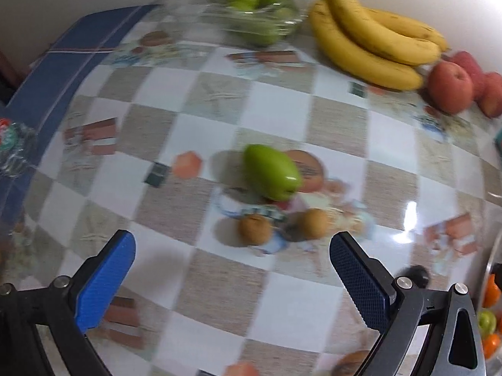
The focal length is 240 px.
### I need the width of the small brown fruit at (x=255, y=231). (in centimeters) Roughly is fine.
About 3 centimeters

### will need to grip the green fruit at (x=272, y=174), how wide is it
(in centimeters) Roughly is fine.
About 5 centimeters

